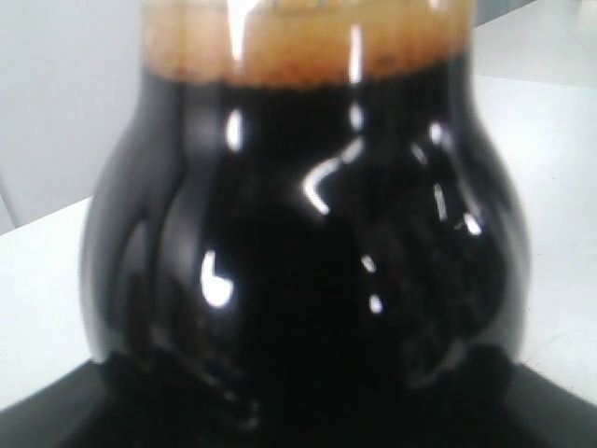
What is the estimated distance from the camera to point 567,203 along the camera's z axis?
1.198 ft

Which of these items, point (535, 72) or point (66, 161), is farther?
point (535, 72)

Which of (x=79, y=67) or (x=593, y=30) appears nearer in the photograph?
(x=79, y=67)

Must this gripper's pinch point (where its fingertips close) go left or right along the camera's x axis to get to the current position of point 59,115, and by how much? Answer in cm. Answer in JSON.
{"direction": "left", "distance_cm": 20.4}

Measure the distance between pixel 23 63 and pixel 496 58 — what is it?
64.2 centimetres

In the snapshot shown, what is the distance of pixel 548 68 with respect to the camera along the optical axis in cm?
64.7

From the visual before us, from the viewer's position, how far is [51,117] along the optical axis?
391 mm

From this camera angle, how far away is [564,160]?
43.1 centimetres

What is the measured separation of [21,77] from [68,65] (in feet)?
0.119

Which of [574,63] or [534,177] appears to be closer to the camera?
[534,177]

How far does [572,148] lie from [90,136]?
1.487 ft

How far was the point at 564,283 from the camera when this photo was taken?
0.940 ft

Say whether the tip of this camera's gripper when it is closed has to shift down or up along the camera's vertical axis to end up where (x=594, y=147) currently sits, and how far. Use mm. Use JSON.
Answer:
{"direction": "up", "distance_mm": 87}

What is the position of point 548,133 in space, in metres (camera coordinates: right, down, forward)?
(0.266, -0.074, 0.491)

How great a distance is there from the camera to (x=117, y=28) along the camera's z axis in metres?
0.398

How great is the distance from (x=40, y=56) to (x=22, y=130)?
62 mm

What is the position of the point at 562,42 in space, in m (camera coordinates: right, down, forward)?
(0.440, -0.267, 0.770)

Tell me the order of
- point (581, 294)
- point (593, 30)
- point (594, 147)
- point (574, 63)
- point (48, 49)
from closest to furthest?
point (581, 294)
point (48, 49)
point (594, 147)
point (574, 63)
point (593, 30)

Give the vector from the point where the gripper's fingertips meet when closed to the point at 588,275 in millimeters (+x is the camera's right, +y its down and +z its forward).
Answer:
(181, 14, 171)

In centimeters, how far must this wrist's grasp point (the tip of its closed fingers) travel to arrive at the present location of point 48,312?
24.5

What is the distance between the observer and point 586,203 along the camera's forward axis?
36.3 centimetres

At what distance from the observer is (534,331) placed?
25.4 cm

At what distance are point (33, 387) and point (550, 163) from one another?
0.434 meters

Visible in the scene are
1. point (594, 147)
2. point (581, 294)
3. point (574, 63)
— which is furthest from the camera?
point (574, 63)

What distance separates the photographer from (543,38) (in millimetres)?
798

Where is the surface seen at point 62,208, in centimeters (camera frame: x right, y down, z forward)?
(-21.0, 0.5, 41.6)

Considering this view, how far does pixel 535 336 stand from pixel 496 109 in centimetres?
39.1
